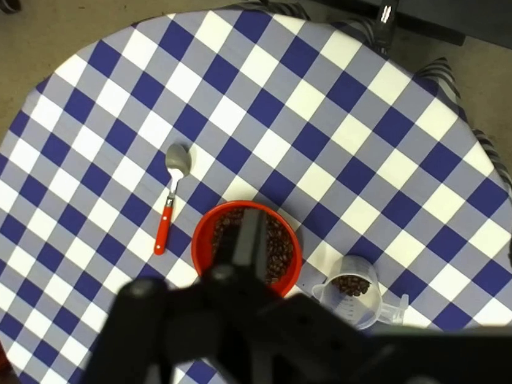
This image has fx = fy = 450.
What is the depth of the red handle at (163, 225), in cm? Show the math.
Real size ≈ 9.6 cm
Opposite edges: (157, 255), (170, 197)
Size in the image = √((170 − 157)² + (255 − 197)²) = 59 px
Depth = focal length × real size / size in the image = 450 × 9.6 / 59 = 73.2 cm
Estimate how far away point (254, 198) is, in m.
0.679
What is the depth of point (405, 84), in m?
0.607
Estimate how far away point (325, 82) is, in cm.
62.2
